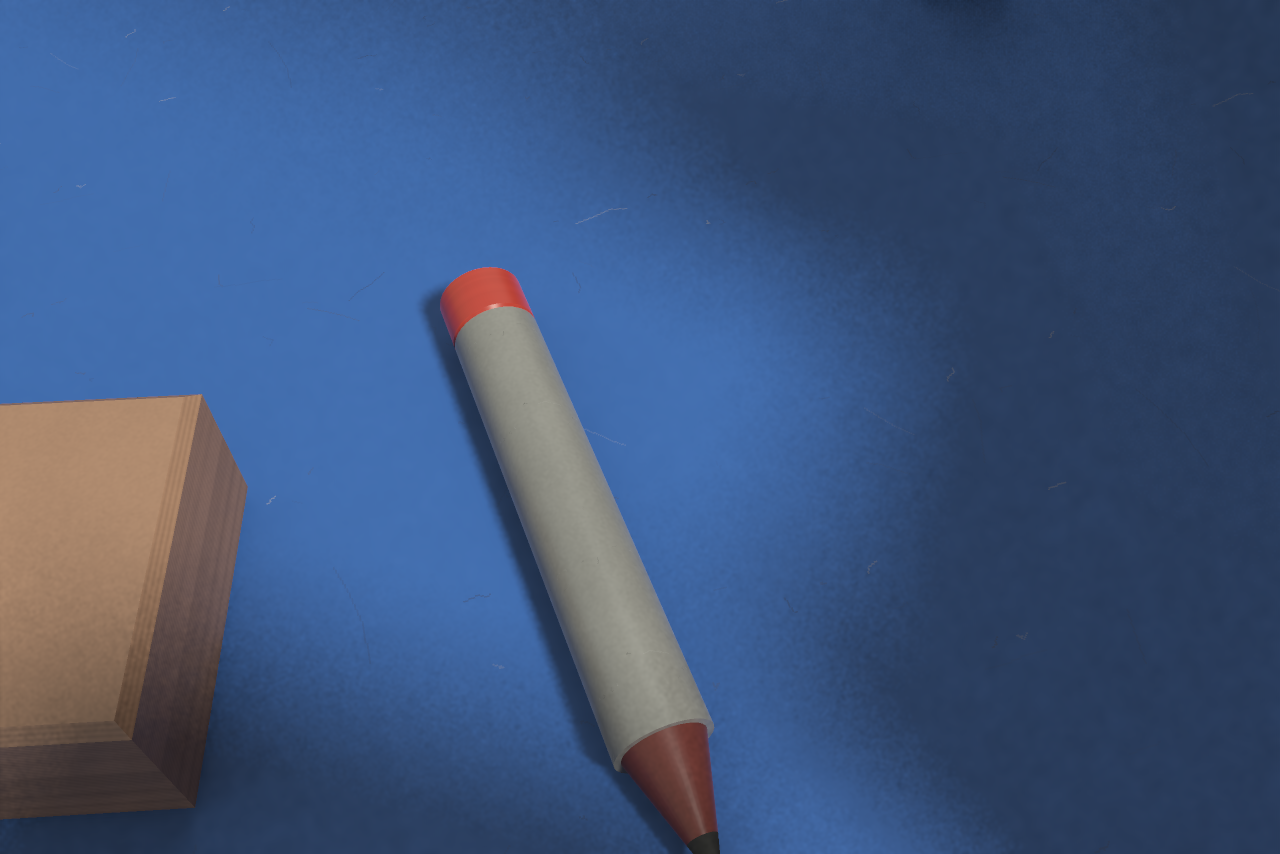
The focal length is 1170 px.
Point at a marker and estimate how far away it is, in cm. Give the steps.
Position in the image: (586, 556)
Edge pixels: (543, 581), (634, 547)
Size in the image = sqrt((634 - 543)^2 + (581 - 547)^2) = 97 px
Actual size: about 1.6 cm
Distance from the camera = focal length * actual size / size in the image = 1170 * 1.6 / 97 = 19.3 cm
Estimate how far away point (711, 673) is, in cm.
19.2
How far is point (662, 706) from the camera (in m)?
0.171
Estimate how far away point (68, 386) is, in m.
0.227
